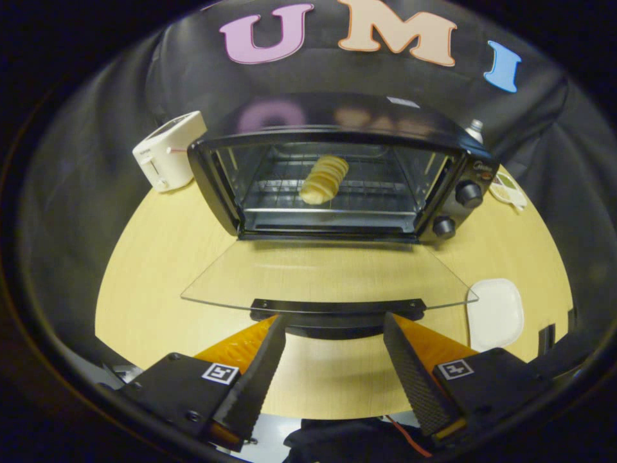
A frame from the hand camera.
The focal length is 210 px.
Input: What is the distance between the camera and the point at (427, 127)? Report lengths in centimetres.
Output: 17.9 cm.
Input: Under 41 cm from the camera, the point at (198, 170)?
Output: Yes.
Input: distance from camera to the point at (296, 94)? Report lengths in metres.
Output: 0.267 m.
